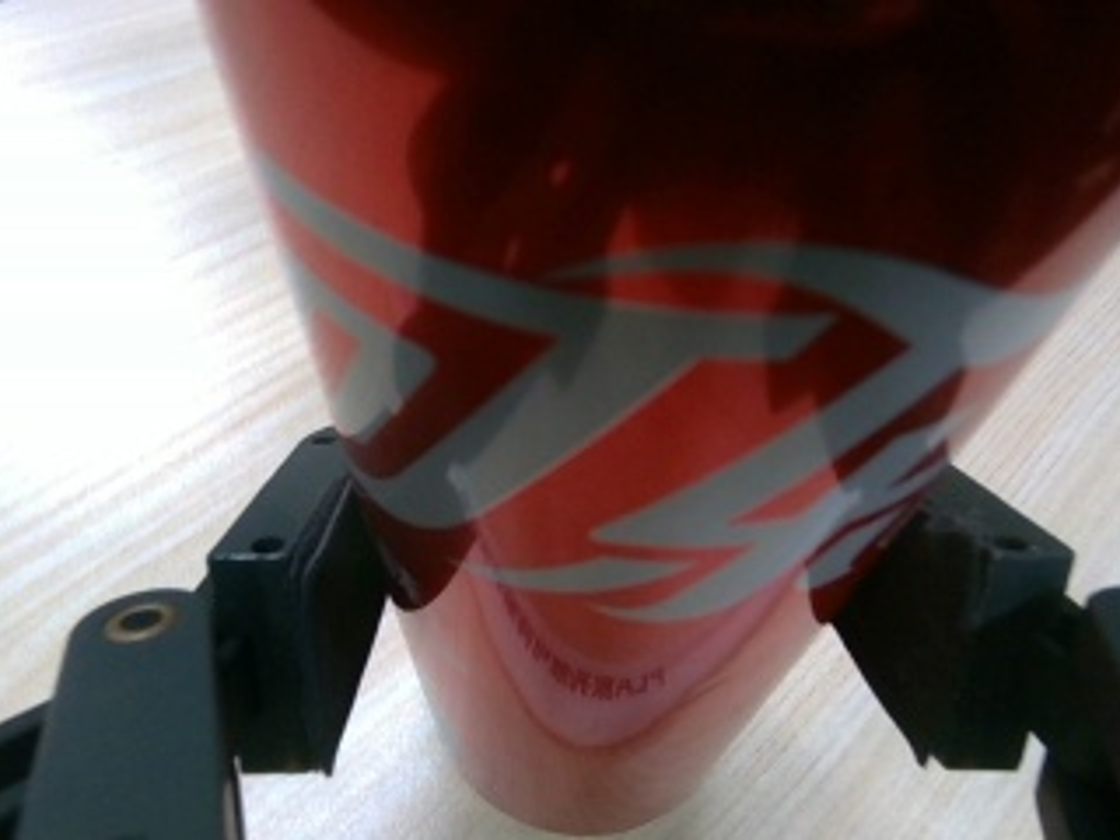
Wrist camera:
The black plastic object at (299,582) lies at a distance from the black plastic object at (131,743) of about 25 millimetres.
